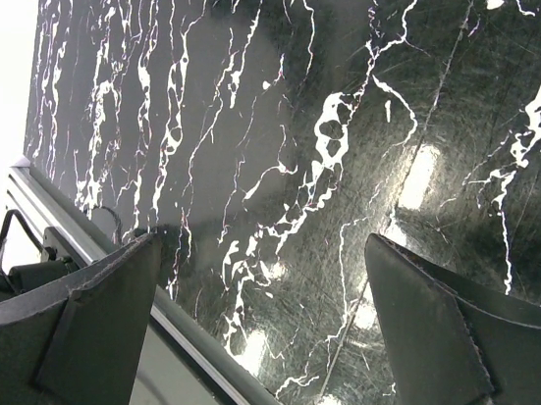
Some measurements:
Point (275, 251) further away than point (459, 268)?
yes

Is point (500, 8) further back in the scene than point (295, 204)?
no

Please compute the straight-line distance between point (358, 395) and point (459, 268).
approximately 96mm

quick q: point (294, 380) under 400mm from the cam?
yes

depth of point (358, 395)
approximately 219mm

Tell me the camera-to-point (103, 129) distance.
approximately 414mm

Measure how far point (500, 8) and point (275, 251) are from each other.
approximately 178mm

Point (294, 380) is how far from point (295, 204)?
approximately 114mm

